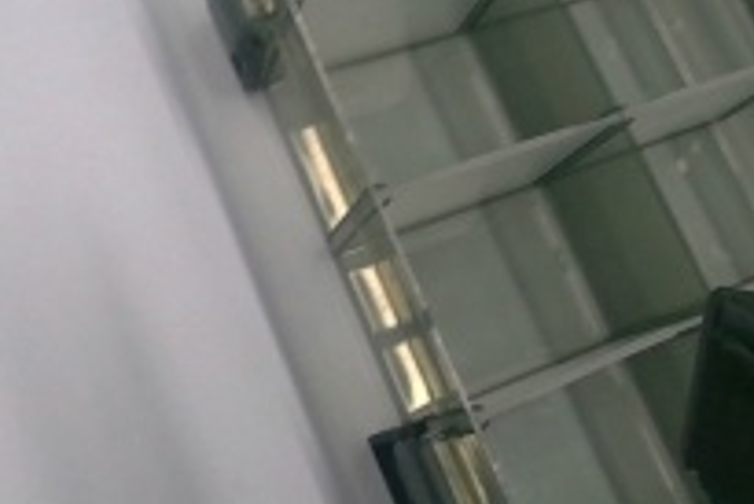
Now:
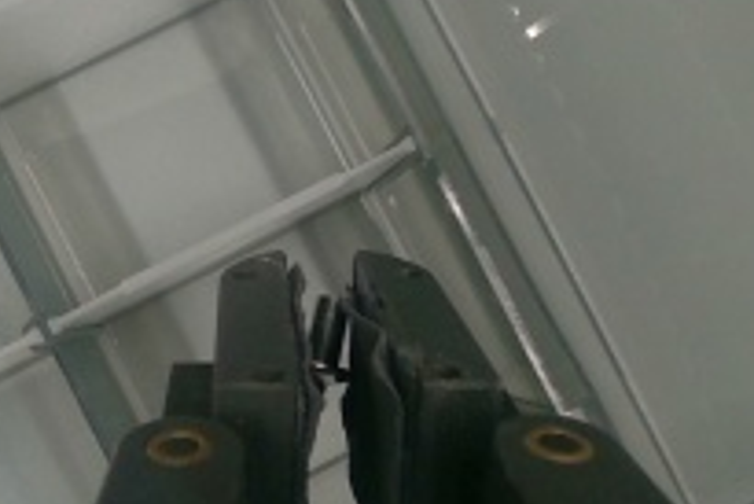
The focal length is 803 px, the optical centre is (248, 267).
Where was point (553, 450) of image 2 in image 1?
on the gripper
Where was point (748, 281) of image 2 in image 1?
out of view
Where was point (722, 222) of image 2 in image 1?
out of view
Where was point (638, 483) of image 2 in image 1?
on the gripper
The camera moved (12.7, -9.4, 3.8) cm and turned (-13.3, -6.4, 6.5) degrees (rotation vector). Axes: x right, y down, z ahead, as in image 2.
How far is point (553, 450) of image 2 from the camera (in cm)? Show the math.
In image 1: it moves with the camera, so can't triangulate
Depth ≈ 7.0 cm
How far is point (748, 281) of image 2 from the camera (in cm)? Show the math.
In image 1: out of view, so can't triangulate
Depth ≈ 16.1 cm
